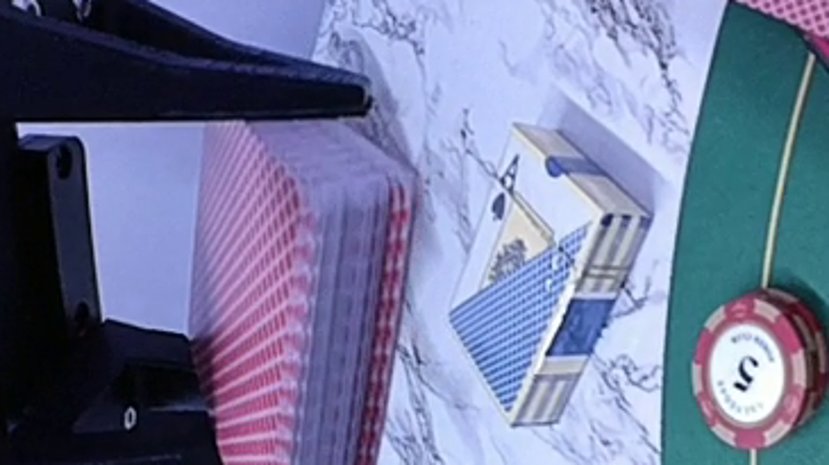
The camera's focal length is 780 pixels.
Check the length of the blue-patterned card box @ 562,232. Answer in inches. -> 3.7
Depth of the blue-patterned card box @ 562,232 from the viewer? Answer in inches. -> 10.0
